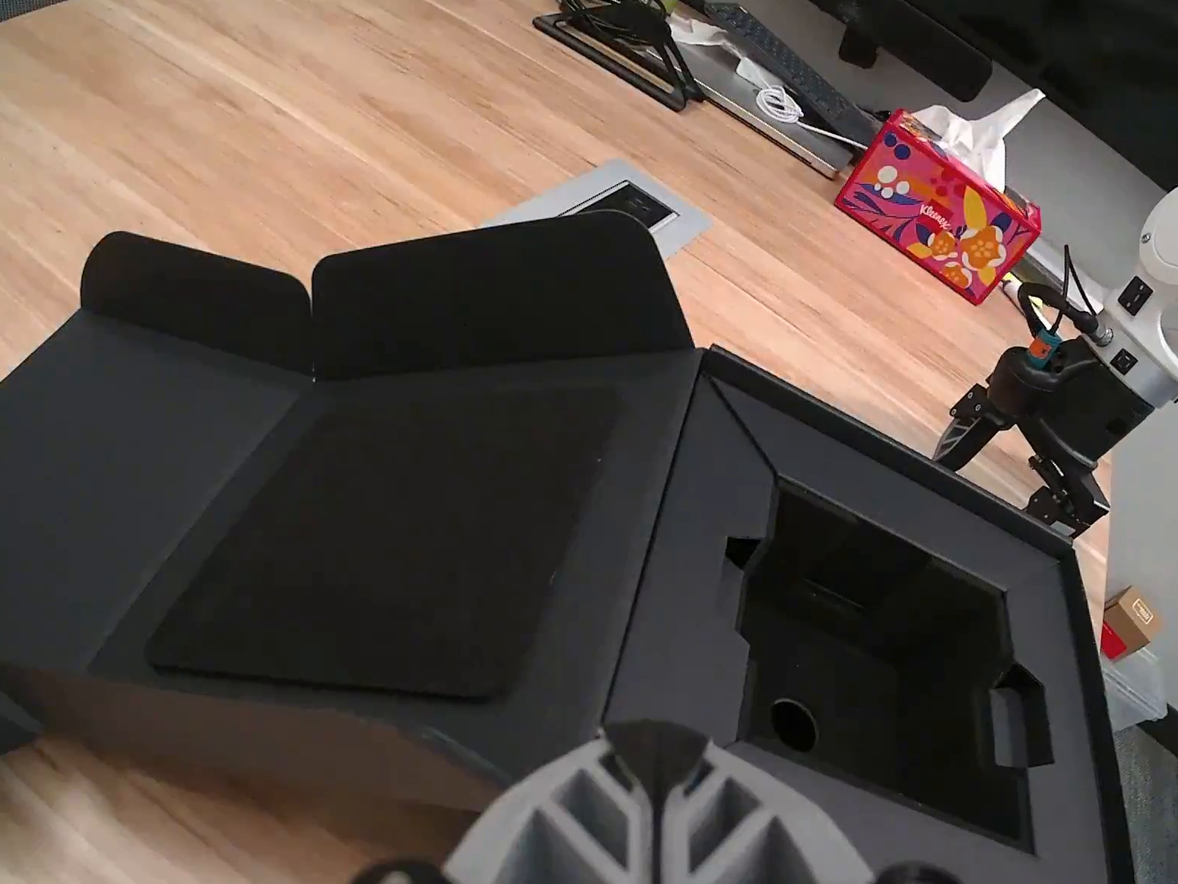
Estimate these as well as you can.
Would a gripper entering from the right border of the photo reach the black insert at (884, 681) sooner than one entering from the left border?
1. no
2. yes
2
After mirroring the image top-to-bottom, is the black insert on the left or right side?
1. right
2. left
1
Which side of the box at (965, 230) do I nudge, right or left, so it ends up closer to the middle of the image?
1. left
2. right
2
